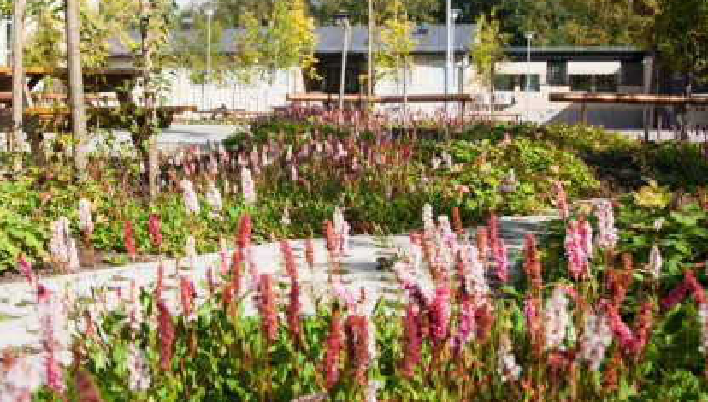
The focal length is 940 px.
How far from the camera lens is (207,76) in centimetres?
5252

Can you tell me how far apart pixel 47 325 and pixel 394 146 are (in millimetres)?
8532

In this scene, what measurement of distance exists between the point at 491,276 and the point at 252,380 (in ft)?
8.95

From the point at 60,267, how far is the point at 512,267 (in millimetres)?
3206

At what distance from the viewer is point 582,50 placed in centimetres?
5251

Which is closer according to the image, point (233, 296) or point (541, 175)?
point (233, 296)

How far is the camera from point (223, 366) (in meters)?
3.02

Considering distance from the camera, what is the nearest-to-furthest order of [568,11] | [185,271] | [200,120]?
[185,271]
[200,120]
[568,11]

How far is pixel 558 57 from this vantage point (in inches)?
2144

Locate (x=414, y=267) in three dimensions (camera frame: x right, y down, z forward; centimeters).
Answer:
(20, 22, 311)

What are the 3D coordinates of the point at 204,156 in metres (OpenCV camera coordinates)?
(-1.81, -0.54, 11.33)

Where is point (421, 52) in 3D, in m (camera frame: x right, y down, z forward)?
(4.19, -9.28, 59.18)

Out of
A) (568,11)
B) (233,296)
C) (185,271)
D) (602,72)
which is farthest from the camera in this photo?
(568,11)

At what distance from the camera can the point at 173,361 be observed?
3006 millimetres

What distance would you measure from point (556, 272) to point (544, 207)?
193 inches

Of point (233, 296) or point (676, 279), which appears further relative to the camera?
point (676, 279)

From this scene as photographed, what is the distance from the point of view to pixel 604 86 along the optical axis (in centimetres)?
5462

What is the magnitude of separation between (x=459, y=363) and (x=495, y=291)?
6.97ft

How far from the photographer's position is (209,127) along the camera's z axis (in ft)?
109

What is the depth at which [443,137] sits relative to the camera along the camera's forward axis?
41.9 ft

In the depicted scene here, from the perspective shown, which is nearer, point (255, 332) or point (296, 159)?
point (255, 332)

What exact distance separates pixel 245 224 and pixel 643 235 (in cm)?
272

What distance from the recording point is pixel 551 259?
489cm
